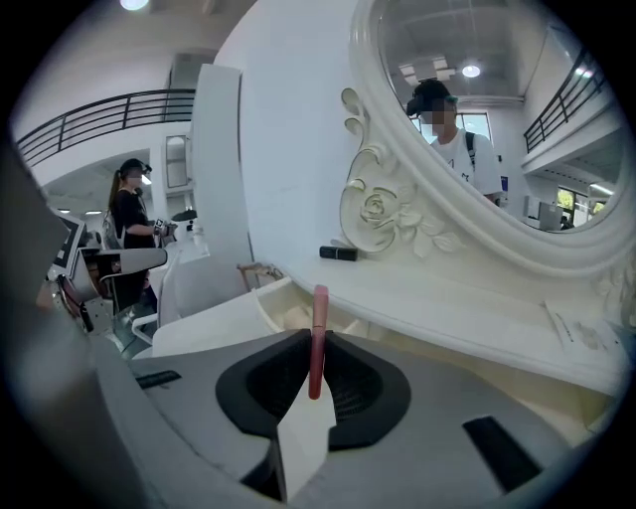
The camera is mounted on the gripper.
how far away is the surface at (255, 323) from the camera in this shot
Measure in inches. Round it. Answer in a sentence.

The camera sees the surface at (255, 323) at a depth of 10 inches.

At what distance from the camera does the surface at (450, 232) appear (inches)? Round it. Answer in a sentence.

The distance from the camera to the surface at (450, 232) is 6 inches.

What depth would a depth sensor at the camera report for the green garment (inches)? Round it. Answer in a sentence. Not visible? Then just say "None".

None

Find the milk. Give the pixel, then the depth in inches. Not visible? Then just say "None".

None

